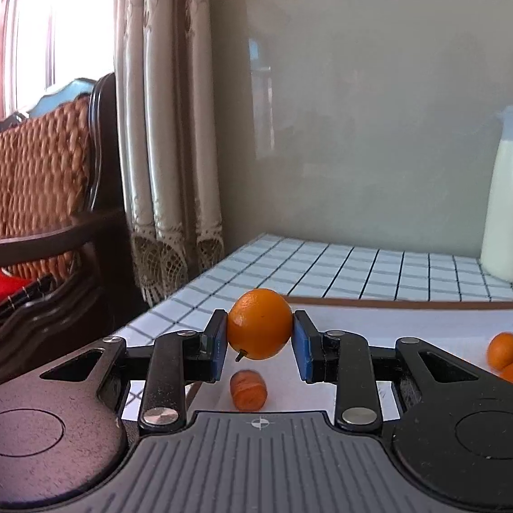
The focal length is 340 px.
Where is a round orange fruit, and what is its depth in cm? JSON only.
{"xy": [261, 317], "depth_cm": 14.1}
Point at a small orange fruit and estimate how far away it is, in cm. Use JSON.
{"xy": [505, 348], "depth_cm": 24.4}
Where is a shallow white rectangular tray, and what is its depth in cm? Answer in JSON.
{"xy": [460, 328], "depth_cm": 31.3}
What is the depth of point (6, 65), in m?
1.27
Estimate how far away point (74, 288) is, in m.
0.69
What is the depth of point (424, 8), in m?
0.46
